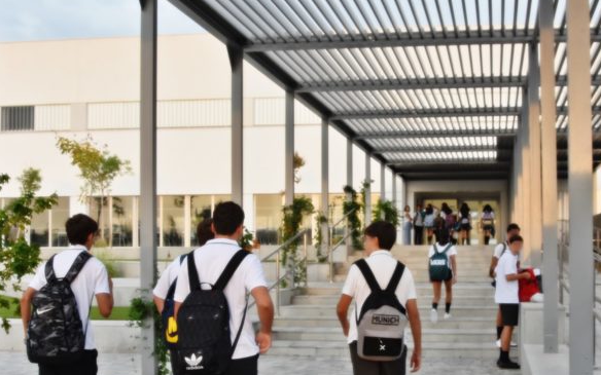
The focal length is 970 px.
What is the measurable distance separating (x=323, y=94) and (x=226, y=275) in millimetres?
12656

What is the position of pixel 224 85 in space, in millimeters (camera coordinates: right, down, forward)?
(-2544, -3419, 32685)

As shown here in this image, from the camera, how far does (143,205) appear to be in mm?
9740

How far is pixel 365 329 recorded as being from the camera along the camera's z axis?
5521 mm

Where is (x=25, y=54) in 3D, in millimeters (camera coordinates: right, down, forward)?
(-9718, -4680, 34274)

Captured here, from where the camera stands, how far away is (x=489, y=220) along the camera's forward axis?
80.8 ft

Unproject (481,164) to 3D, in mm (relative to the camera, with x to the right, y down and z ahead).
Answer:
(5657, -703, 30459)

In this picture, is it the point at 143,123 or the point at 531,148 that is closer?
the point at 143,123

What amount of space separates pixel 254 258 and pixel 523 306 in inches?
224

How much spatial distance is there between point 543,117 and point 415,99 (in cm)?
914

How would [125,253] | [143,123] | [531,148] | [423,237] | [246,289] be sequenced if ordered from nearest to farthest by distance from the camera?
1. [246,289]
2. [143,123]
3. [531,148]
4. [125,253]
5. [423,237]

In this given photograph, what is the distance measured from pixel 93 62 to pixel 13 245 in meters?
28.2

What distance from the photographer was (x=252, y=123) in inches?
1279

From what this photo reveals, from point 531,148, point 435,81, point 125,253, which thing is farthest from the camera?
point 125,253

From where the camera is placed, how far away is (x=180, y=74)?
33.0 m

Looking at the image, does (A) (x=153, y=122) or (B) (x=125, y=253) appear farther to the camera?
(B) (x=125, y=253)

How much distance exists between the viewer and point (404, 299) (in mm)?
5655

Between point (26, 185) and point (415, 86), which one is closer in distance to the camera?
point (415, 86)

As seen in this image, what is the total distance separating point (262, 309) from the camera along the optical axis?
4.85 metres

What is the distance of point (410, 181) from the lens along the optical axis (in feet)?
113

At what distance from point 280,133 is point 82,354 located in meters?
26.7

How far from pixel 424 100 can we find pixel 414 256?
4909mm

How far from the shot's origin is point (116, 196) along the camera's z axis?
109ft
